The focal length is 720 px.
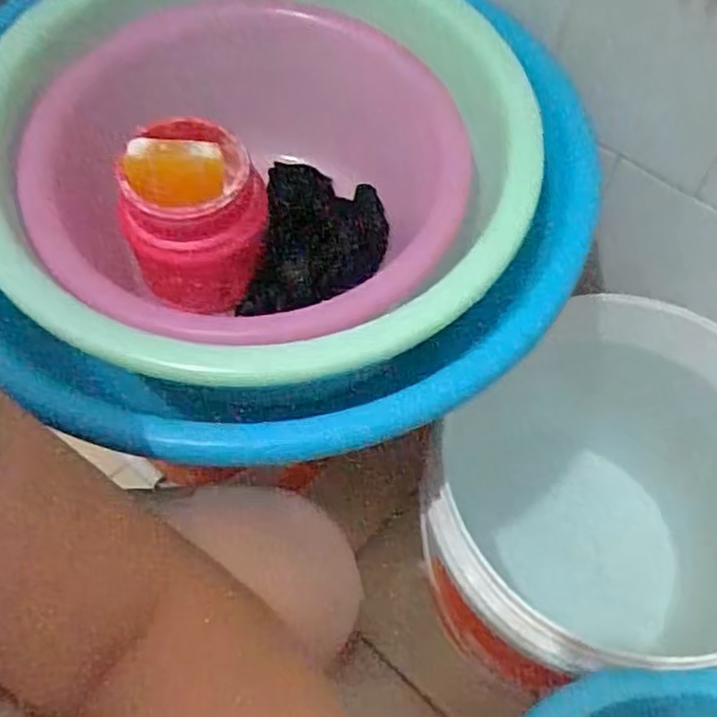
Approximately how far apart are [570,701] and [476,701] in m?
0.340

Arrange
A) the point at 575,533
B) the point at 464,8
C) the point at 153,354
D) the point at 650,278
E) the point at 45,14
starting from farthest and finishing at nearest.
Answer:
1. the point at 575,533
2. the point at 650,278
3. the point at 464,8
4. the point at 45,14
5. the point at 153,354

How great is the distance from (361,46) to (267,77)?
3.42 inches

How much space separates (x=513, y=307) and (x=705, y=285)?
28.3 cm

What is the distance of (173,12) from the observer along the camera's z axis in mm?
548

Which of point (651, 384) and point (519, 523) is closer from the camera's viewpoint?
point (651, 384)

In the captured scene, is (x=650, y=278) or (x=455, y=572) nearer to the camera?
(x=455, y=572)

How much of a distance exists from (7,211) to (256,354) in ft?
0.579

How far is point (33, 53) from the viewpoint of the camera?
1.638 ft

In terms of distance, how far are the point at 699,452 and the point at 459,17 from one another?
453 millimetres

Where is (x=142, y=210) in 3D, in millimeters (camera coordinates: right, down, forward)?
(-137, -93, 462)

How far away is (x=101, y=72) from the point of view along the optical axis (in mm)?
594

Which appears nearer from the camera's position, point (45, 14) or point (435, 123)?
point (45, 14)

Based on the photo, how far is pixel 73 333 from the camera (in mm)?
400

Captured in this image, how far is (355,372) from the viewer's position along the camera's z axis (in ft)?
1.326

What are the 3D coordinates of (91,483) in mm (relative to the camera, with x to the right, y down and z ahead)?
(-122, 57, 333)

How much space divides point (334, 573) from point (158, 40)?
42.7 centimetres

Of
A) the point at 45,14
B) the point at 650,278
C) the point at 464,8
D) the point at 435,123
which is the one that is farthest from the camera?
the point at 650,278

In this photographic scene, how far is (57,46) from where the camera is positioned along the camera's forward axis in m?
0.511

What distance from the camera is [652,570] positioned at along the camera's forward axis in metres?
0.744

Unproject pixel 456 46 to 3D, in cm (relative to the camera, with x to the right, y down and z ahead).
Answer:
(7.5, -23.9, 55.7)

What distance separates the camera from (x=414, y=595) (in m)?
0.825

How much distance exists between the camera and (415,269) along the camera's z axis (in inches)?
16.90
